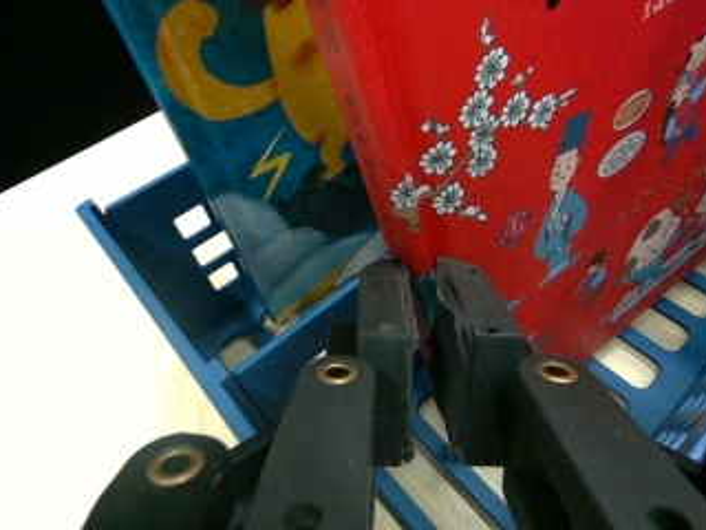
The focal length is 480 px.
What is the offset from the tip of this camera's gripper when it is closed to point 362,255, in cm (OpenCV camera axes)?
(-0.9, -1.1, 12.0)

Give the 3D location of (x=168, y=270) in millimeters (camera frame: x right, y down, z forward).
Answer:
(-73, 2, 194)

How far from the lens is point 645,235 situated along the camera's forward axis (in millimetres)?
163

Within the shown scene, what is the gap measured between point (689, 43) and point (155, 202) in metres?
0.163

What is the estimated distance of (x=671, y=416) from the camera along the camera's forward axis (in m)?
0.163

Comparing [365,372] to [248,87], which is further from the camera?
[248,87]

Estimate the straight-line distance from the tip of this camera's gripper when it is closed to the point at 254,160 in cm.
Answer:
8.5

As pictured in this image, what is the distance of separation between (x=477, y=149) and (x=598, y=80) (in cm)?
3.1

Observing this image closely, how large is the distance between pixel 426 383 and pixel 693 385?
100 millimetres

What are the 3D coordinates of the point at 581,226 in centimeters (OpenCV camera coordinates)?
(6.2, -1.0, 12.7)

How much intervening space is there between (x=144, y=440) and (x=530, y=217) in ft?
0.602

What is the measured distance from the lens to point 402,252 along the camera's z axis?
0.096m

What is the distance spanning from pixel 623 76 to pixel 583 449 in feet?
0.259

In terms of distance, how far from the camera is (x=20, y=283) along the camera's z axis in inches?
10.70

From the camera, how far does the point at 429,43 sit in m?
0.069

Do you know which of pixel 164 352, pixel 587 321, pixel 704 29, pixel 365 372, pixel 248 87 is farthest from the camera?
pixel 164 352

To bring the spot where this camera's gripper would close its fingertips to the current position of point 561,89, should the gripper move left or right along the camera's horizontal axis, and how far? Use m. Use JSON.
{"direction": "right", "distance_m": 0.025}

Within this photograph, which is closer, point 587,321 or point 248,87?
point 248,87

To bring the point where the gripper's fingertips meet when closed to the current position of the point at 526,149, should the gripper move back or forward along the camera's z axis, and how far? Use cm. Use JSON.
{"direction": "back", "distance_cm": 2.1}

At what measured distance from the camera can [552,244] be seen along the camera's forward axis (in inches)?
4.78

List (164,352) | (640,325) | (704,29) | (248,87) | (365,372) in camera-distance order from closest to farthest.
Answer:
(365,372), (704,29), (248,87), (640,325), (164,352)

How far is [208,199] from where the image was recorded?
6.71 inches

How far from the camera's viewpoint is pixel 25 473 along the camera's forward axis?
20.4cm

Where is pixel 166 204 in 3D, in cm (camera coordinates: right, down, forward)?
(-6.7, -2.2, 17.5)

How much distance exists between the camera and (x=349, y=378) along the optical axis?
65 millimetres

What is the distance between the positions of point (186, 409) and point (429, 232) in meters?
0.166

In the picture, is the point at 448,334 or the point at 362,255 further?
the point at 362,255
